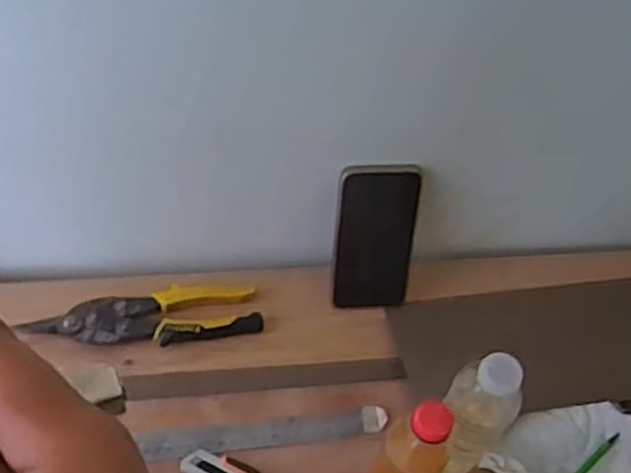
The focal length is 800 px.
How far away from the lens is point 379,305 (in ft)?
2.774

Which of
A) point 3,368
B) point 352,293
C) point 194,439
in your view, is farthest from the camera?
point 352,293

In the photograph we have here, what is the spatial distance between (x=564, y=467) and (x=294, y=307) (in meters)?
0.302

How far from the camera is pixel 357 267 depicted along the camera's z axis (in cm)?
81.8

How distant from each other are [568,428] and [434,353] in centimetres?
14.4

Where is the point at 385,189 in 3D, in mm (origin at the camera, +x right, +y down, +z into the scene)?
(67, -45, 768)

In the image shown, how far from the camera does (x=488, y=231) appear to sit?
34.80 inches

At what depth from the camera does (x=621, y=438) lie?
0.748m

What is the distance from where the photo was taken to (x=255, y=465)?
723 mm

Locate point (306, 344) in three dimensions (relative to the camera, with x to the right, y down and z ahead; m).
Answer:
(-0.009, 0.109, 0.811)

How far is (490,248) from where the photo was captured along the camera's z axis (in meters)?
0.887

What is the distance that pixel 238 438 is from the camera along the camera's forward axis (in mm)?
743

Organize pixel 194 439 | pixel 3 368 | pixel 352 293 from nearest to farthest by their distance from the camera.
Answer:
pixel 3 368, pixel 194 439, pixel 352 293

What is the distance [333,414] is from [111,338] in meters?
0.229

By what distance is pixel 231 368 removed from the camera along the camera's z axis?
30.84 inches

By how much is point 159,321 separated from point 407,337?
0.252 metres

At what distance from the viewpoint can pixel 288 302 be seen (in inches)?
33.24

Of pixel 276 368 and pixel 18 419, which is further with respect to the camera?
pixel 276 368

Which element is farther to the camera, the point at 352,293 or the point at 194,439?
the point at 352,293

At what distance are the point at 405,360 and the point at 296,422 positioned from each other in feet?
0.427

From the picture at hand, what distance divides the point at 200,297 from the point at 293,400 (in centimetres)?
14.3

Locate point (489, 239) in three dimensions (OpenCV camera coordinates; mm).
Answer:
(191, 3, 883)
